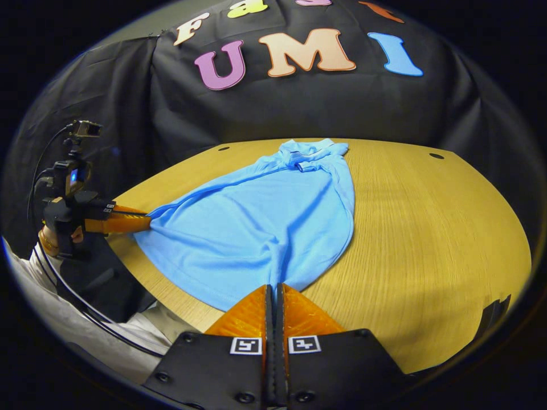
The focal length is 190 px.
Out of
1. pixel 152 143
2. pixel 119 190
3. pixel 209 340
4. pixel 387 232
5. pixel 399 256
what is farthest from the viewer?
pixel 152 143

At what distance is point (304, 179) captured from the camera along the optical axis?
1.153ft

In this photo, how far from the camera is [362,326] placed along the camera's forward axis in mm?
106

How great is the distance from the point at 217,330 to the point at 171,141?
44.99 inches

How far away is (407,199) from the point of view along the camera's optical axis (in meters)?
0.244

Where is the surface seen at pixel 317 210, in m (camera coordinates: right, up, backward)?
(0.064, -0.009, -0.261)

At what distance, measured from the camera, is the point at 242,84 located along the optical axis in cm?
63.7

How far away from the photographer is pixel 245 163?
1.671 ft

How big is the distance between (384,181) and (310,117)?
1.650ft

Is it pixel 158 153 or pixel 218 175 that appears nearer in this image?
pixel 218 175

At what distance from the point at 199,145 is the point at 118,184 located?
0.508 meters

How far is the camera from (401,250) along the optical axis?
0.166 meters

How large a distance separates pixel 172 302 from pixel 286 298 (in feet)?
0.441

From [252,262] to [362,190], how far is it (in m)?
0.226

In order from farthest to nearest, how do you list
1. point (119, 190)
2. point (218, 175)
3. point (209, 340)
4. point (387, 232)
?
point (119, 190) → point (218, 175) → point (387, 232) → point (209, 340)

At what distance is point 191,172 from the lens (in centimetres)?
53.2

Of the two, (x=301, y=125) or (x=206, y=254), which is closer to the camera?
(x=206, y=254)

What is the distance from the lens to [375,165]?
0.374 meters

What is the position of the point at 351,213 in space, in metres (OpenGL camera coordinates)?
(0.106, -0.013, -0.234)

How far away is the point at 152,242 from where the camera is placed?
0.247 metres

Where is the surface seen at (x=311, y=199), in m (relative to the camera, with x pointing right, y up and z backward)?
(0.059, 0.011, -0.280)

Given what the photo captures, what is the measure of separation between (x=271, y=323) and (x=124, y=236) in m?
0.371

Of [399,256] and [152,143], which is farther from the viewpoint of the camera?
[152,143]
